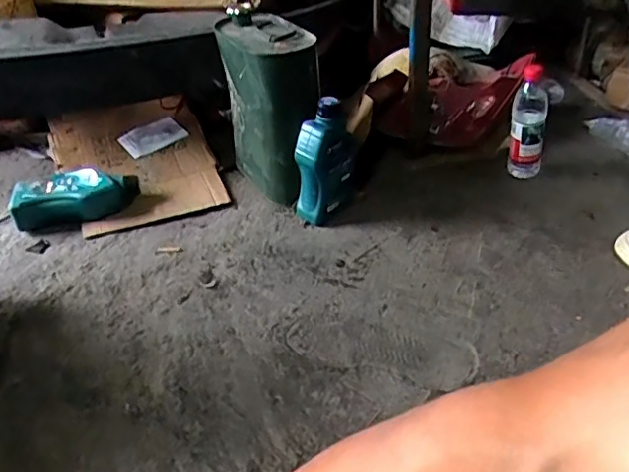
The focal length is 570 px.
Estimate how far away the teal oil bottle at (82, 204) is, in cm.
108.7
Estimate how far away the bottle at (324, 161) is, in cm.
105.0
